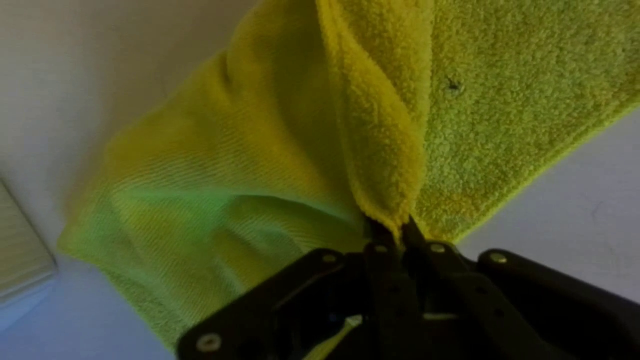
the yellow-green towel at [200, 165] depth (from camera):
16.9 centimeters.
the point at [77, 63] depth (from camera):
21.9 centimeters.
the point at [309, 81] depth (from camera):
16.3 centimeters.
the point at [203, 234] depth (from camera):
19.9 centimeters.
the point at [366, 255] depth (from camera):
12.5 centimeters.
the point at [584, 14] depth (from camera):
15.1 centimeters.
